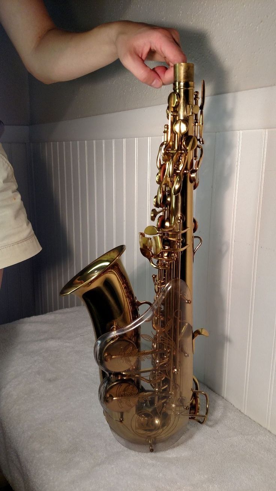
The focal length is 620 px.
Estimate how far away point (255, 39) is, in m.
0.908
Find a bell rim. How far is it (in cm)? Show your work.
Pixel: (87, 269)
Edges: (60, 295), (125, 246)
Size in pixels = √((125 - 60)² + (295 - 246)²) = 81 px
True size ≈ 12.2 cm
Distance = focal length · true size / size in pixels = 620 · 12.2 / 81 = 93.4 cm
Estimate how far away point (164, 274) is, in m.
0.896
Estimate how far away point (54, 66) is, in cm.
118.8
